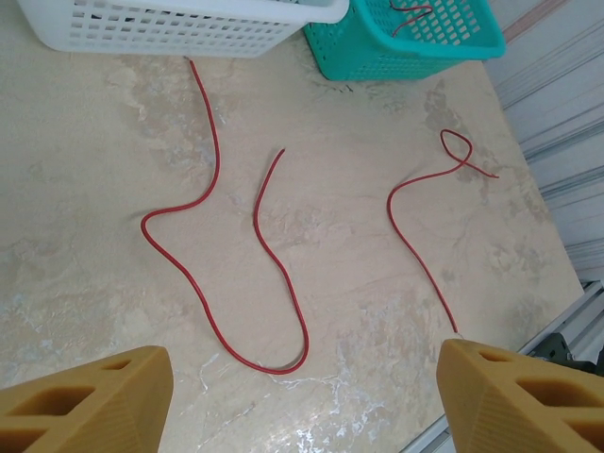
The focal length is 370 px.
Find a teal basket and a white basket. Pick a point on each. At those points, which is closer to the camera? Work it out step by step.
Teal basket: pixel (357, 47), depth ≈ 36.1 cm
White basket: pixel (164, 27), depth ≈ 26.6 cm
Depths: 26.6 < 36.1
Closer to the camera: white basket
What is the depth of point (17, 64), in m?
0.263
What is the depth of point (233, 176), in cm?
32.8
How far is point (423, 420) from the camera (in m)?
0.355
